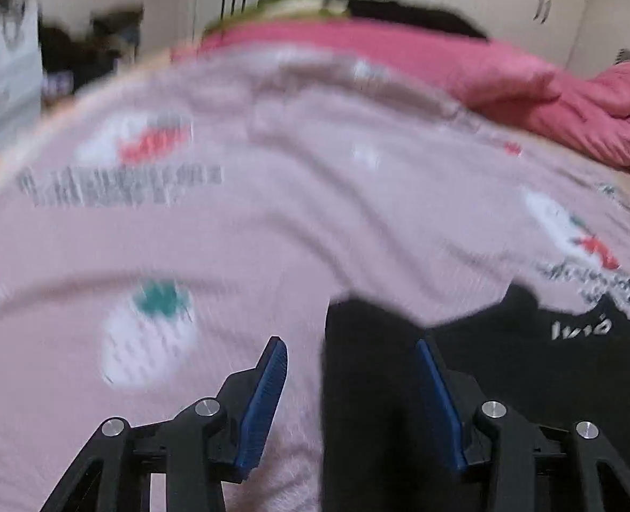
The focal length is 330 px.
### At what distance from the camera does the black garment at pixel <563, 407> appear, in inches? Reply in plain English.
From where the picture was taken, the black garment at pixel <563, 407> is about 6.1 in away.

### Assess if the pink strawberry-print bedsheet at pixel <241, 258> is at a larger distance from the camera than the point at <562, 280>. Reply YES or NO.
NO

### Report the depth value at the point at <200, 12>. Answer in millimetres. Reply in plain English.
The depth of the point at <200, 12> is 2303 mm.

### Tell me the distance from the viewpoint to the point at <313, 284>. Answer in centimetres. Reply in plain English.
The point at <313, 284> sits 22.2 cm from the camera.

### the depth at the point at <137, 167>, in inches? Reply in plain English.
The depth of the point at <137, 167> is 11.8 in.

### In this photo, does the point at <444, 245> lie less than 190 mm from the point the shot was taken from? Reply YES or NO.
NO

